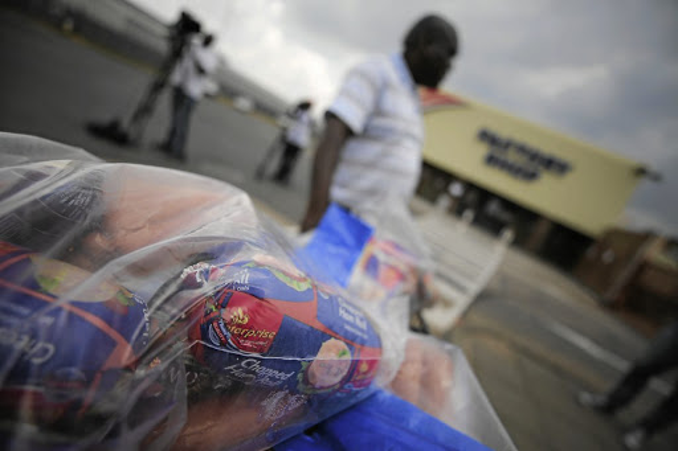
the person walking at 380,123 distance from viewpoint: 1.24 meters
